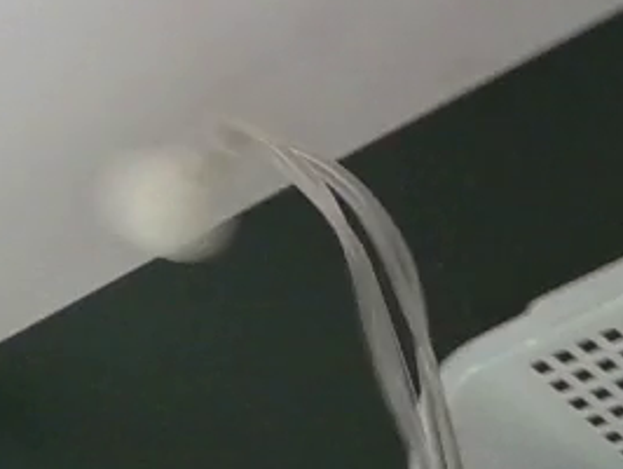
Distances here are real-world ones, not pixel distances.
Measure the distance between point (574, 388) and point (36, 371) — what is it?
22.48 inches

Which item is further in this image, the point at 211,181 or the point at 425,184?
the point at 211,181

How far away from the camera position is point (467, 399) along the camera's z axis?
0.35 metres

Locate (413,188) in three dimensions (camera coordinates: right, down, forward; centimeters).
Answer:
(6.4, -2.8, 57.0)

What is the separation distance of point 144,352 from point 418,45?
0.32 metres

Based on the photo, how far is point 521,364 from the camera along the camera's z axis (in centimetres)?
34.2

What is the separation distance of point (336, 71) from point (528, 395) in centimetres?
27.7

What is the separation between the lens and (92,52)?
55.9cm

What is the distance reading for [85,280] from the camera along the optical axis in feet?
2.57

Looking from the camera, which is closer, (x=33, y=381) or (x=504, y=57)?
(x=504, y=57)

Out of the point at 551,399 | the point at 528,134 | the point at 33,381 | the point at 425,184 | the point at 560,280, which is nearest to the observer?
the point at 551,399

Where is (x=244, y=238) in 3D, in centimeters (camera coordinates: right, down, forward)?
(-4.6, 0.3, 67.4)

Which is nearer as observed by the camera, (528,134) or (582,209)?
(582,209)

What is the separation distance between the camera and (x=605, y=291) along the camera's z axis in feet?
1.04

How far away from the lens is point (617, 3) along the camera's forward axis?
1.671 ft

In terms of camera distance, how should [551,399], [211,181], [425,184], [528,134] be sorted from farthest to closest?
[211,181] > [425,184] > [528,134] > [551,399]

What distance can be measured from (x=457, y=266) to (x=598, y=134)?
10.7 centimetres

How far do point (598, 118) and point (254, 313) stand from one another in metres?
0.27

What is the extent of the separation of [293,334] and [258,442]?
0.07 m

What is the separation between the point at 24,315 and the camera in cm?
83.8

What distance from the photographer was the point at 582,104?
1.650 feet

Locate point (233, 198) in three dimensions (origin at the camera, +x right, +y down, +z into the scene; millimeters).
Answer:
(-55, -26, 680)

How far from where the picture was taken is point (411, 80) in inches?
22.40
